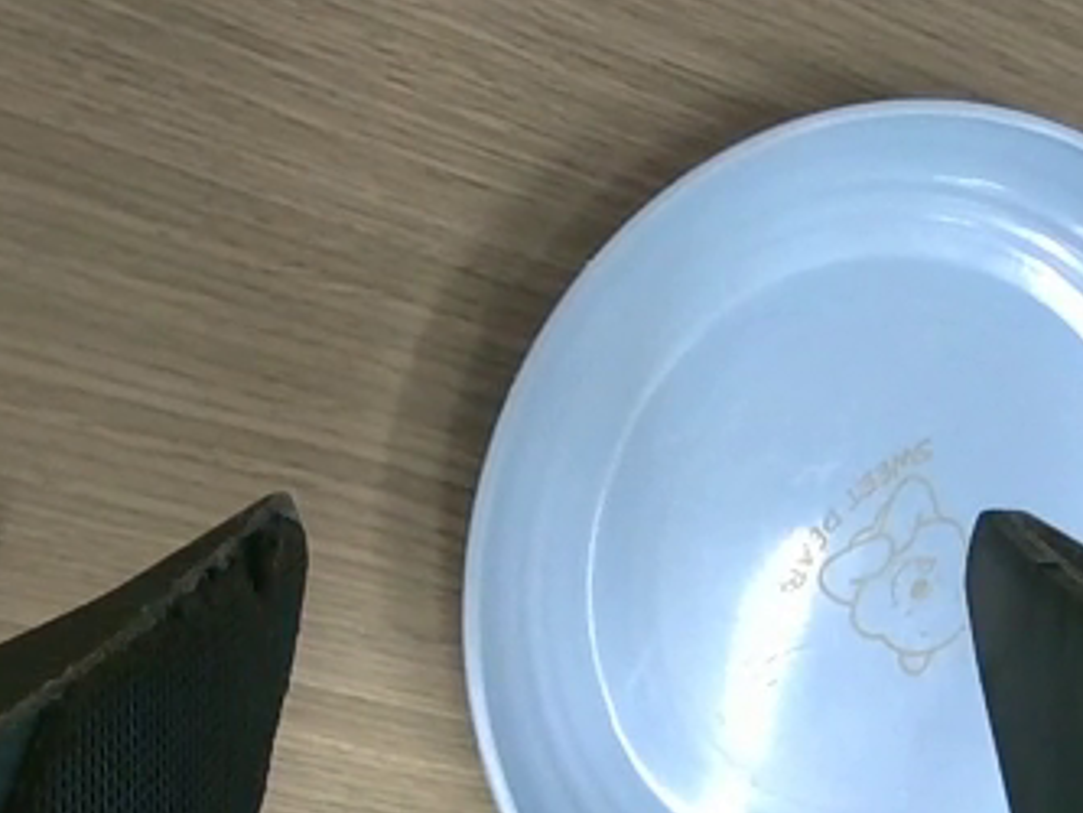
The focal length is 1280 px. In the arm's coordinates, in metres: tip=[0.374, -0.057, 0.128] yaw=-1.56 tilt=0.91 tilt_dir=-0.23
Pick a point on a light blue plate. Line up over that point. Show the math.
Light blue plate: pixel (902, 320)
Spot straight below the gripper: (501, 475)
Gap right in the image ≈ 0.089 m
Gap up in the image ≈ 0.031 m
Image right, in the arm's axes = (cos(yaw), sin(yaw)) = (cos(-1.56), sin(-1.56)) = (0.011, -1.000)
Image up, in the arm's axes = (-sin(yaw), cos(yaw)) = (1.000, 0.011)
Move = gap right × image right + gap up × image up = 0.089 × (0.011, -1.000) + 0.031 × (1.000, 0.011) = (0.032, -0.089) m
Target = tip + move = (0.374, -0.057) + (0.032, -0.089) = (0.406, -0.146) m
Length of the move = √(0.032² + (-0.089)²) = 0.095 m
Already lined up (within 0.02 m)? 0.095 ≥ 0.02, so no
